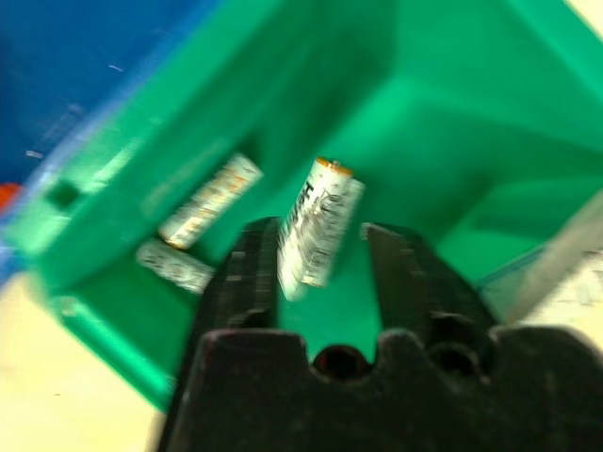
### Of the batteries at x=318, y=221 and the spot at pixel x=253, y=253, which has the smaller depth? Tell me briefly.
Closer: the spot at pixel x=253, y=253

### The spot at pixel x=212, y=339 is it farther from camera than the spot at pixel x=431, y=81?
no

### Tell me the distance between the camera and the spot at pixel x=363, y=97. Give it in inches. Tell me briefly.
Roughly 6.3 inches from the viewpoint.

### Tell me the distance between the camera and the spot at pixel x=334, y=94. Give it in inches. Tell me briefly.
The spot at pixel x=334, y=94 sits about 6.2 inches away.

